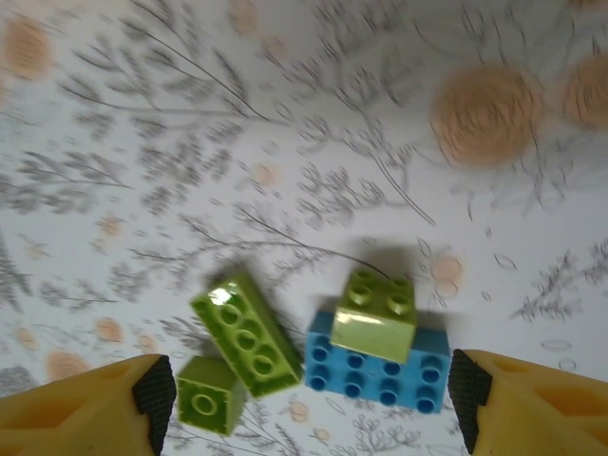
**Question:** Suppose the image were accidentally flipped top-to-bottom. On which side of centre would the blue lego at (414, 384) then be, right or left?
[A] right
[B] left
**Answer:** [A] right

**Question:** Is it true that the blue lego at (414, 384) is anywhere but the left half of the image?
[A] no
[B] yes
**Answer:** [B] yes

